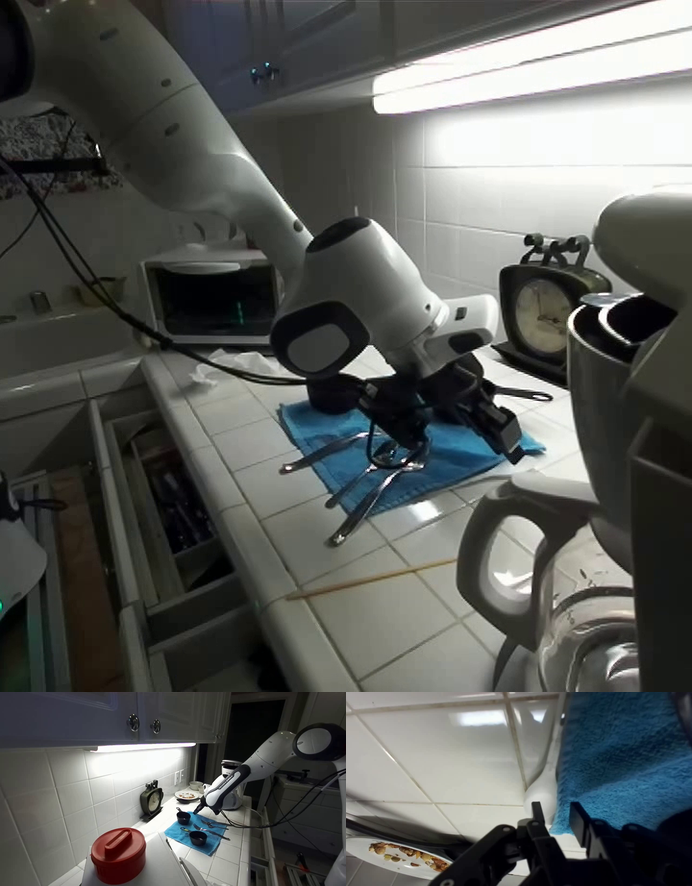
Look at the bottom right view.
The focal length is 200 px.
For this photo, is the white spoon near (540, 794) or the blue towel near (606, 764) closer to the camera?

the blue towel

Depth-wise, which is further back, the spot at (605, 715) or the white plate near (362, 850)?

the white plate near (362, 850)

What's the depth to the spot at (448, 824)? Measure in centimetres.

approx. 26.7 cm

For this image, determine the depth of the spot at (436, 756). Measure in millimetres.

approx. 162 mm

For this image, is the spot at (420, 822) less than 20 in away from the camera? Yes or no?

yes

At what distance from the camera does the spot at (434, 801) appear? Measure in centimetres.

approx. 22.4 cm

